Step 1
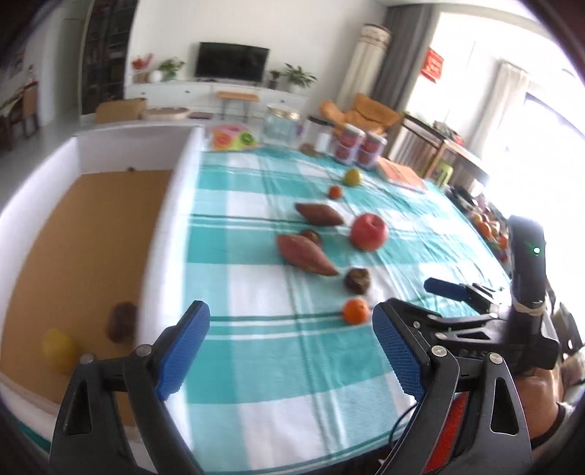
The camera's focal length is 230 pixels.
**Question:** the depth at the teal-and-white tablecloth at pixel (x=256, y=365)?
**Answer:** Roughly 20.6 centimeters

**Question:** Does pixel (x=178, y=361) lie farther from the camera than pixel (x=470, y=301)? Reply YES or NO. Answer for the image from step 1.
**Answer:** NO

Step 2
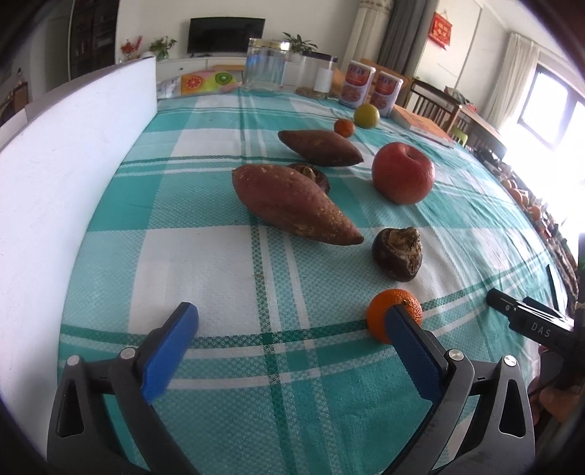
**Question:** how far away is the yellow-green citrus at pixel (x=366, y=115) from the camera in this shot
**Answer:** Roughly 34.5 centimeters

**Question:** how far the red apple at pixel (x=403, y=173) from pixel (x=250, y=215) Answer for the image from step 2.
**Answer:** Roughly 14.2 centimeters

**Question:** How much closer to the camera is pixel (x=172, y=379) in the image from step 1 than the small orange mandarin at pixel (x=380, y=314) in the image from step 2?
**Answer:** 5.1 centimeters

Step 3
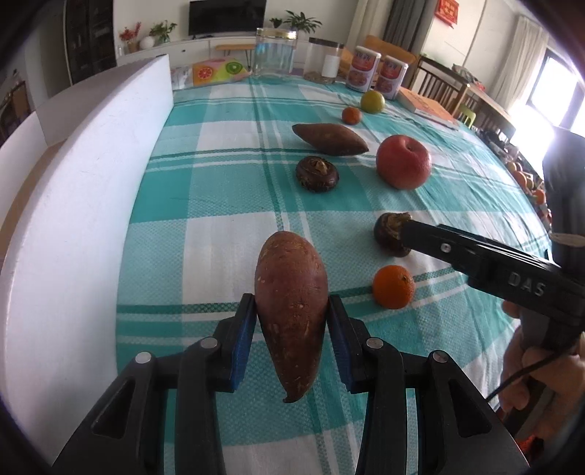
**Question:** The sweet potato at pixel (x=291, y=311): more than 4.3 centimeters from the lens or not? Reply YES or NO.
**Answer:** YES

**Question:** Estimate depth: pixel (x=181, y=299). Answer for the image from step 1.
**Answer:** Roughly 22.8 centimeters

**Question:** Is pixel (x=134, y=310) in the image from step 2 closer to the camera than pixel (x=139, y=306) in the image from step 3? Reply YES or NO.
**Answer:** YES

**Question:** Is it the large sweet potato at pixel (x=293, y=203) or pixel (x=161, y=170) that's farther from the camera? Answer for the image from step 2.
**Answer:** Pixel (x=161, y=170)

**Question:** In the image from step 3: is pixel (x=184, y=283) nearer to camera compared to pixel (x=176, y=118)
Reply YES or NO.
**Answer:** YES

